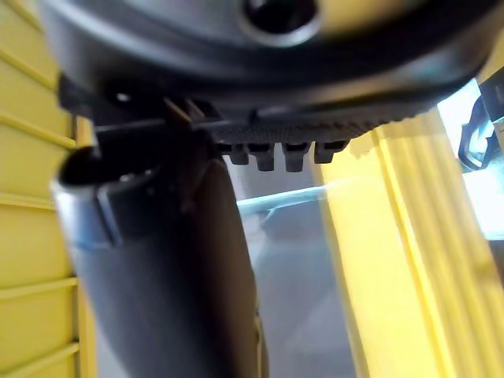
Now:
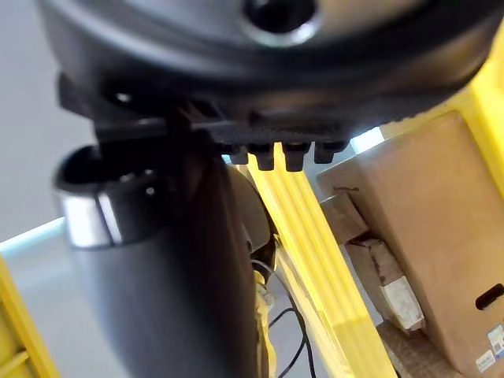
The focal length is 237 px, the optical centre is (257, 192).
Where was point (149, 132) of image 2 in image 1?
on the gripper
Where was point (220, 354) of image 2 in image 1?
on the gripper
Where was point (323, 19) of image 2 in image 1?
moved
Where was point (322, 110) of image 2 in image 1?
on the gripper
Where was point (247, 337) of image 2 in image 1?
on the gripper
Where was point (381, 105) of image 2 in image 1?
on the gripper
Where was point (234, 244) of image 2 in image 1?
on the gripper
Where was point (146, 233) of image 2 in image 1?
on the gripper
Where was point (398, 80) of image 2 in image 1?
on the gripper
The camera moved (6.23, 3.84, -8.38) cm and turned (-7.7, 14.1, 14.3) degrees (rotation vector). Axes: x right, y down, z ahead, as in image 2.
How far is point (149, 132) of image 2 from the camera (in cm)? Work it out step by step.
Match in image 1: it moves with the camera, so can't triangulate
Estimated depth ≈ 5.3 cm
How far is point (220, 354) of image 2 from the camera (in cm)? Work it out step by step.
Match in image 1: it moves with the camera, so can't triangulate
Estimated depth ≈ 6.2 cm
